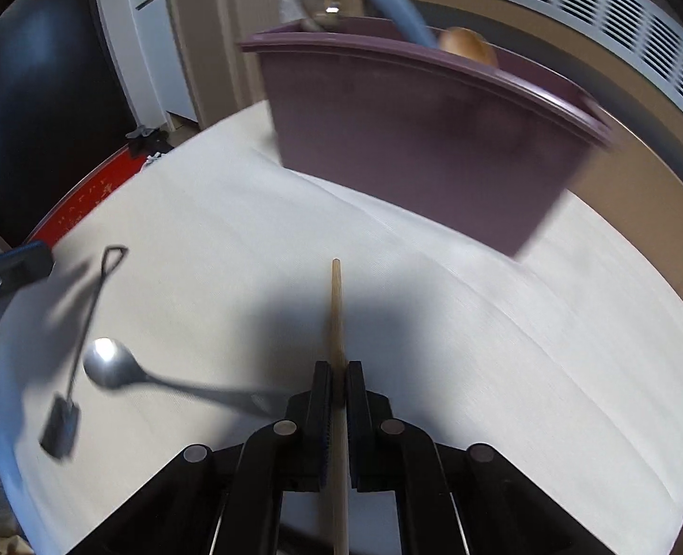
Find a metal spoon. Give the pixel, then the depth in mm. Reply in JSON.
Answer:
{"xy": [112, 359], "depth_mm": 125}

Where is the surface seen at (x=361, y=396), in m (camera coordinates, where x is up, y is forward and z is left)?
(-0.038, 0.089, -0.007)

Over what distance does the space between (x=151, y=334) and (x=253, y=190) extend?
0.382 feet

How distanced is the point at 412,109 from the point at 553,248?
0.456ft

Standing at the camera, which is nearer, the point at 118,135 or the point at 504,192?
the point at 504,192

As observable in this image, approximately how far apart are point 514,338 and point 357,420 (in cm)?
10.8

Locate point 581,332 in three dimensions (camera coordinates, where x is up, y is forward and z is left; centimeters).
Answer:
(-3.2, 13.6, -15.2)

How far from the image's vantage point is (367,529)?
9.0cm

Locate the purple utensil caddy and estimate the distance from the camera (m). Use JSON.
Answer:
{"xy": [416, 134], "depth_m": 0.140}

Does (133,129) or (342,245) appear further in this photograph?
(133,129)

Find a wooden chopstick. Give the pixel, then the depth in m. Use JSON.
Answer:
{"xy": [336, 305], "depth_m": 0.145}

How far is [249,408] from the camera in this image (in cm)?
11.9

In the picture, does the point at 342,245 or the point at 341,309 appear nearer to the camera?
the point at 341,309

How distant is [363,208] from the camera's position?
18.3 cm

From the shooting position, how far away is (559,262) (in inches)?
6.46

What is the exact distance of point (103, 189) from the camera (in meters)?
1.03

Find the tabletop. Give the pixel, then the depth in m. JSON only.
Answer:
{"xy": [553, 352], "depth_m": 0.131}

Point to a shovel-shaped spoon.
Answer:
(86, 328)

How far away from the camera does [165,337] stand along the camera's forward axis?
135 millimetres

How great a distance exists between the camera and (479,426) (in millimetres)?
114

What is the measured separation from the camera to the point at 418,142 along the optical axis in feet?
0.47

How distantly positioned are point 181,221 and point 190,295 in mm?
63
